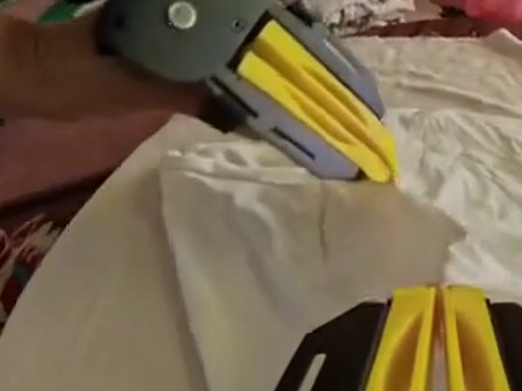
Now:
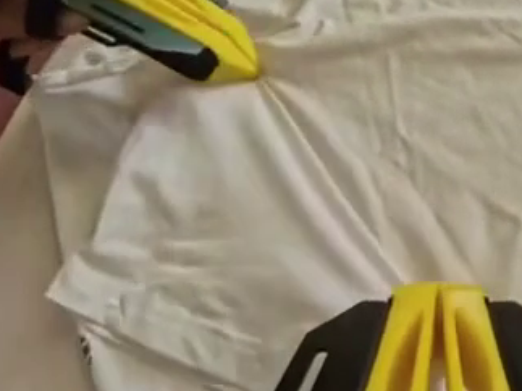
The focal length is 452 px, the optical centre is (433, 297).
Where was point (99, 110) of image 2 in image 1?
[242, 219]
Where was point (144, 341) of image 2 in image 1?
out of view
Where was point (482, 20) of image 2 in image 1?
out of view
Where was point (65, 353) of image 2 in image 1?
out of view
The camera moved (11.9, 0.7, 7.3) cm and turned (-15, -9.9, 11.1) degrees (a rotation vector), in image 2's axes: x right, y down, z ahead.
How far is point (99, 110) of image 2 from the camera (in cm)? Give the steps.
Match in image 1: (242, 219)
Lens distortion: too large to triangulate
Depth by eye ≈ 23.8 cm
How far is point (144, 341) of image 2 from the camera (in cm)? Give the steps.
Match in image 1: out of view, so can't triangulate
Depth by eye ≈ 19.3 cm
